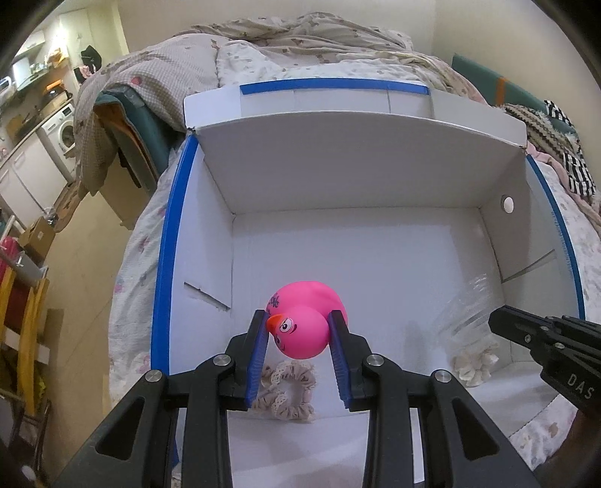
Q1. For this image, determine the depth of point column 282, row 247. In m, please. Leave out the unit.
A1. 0.240

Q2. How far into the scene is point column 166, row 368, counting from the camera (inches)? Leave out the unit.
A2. 3.7

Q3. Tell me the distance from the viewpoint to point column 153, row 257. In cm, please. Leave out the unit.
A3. 26.2

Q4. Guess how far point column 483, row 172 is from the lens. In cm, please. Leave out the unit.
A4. 18.3

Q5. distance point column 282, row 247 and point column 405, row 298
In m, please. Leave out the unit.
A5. 0.137

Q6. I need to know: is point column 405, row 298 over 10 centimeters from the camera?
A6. Yes.

